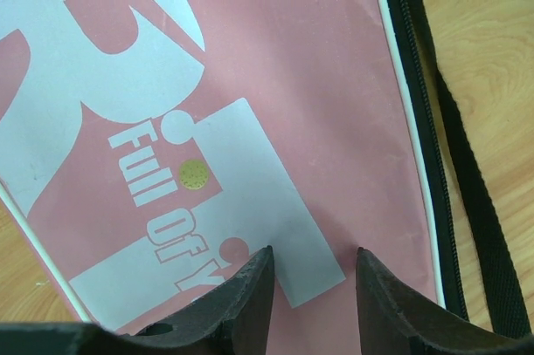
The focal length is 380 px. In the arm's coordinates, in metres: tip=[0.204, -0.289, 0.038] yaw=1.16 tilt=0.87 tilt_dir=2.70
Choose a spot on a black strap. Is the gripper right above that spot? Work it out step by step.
Black strap: pixel (506, 304)
Going straight down, the gripper lands at: (314, 251)
Gap right in the picture ≈ 0.093 m
Gap up in the picture ≈ -0.026 m
Picture right, in the arm's axes = (cos(yaw), sin(yaw)) = (cos(1.16), sin(1.16)) = (0.399, 0.917)
Picture up, in the arm's axes = (-sin(yaw), cos(yaw)) = (-0.917, 0.399)
Move = gap right × picture right + gap up × picture up = 0.093 × (0.399, 0.917) + (-0.026) × (-0.917, 0.399) = (0.061, 0.075) m
Goal = tip + move = (0.204, -0.289) + (0.061, 0.075) = (0.265, -0.214) m
Distance to move = √(0.061² + 0.075²) = 0.097 m
Lined up (within 0.02 m)? 0.097 ≥ 0.02, so no
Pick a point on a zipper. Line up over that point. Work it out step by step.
Zipper: pixel (405, 35)
Going straight down, the gripper lands at: (314, 251)
Gap right in the picture ≈ 0.040 m
Gap up in the picture ≈ 0.097 m
Picture right, in the arm's axes = (cos(yaw), sin(yaw)) = (cos(1.16), sin(1.16)) = (0.399, 0.917)
Picture up, in the arm's axes = (-sin(yaw), cos(yaw)) = (-0.917, 0.399)
Move = gap right × picture right + gap up × picture up = 0.040 × (0.399, 0.917) + 0.097 × (-0.917, 0.399) = (-0.073, 0.075) m
Goal = tip + move = (0.204, -0.289) + (-0.073, 0.075) = (0.131, -0.214) m
Distance to move = √((-0.073)² + 0.075²) = 0.105 m
Already lined up (within 0.02 m)? 0.105 ≥ 0.02, so no
